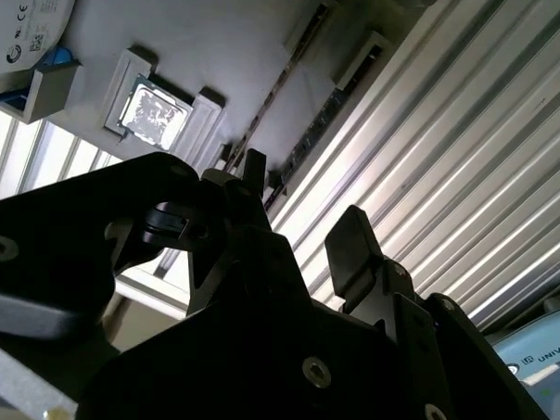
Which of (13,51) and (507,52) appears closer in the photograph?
(13,51)

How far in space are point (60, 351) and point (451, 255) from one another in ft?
0.972

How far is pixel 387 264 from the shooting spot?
0.393ft

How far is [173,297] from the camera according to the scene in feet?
1.072

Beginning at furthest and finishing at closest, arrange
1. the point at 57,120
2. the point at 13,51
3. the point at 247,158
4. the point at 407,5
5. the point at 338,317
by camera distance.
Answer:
the point at 57,120 → the point at 407,5 → the point at 13,51 → the point at 247,158 → the point at 338,317

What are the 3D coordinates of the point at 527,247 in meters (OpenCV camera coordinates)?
(0.202, 0.030, 0.294)

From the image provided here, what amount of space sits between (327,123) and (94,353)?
0.186 m

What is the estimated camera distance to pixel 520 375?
1.015 feet

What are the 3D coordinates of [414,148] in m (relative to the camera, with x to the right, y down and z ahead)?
(0.094, -0.043, 0.255)

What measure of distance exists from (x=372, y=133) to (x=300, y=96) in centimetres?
5.6

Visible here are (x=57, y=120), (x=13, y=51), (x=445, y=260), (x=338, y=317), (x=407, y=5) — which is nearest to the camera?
(x=338, y=317)

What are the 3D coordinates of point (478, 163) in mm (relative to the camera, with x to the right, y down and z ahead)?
(142, -33, 259)

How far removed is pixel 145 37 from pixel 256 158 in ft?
0.437

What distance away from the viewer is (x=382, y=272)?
0.380ft

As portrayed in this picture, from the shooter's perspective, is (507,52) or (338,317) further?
(507,52)

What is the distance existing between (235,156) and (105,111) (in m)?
0.085

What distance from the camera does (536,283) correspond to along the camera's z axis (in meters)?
0.312

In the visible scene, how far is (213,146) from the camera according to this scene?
0.247 m

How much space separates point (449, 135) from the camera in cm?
24.9

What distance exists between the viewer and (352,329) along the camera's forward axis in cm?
8.5

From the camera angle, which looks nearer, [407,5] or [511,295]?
[407,5]

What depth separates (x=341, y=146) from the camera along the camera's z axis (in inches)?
10.02
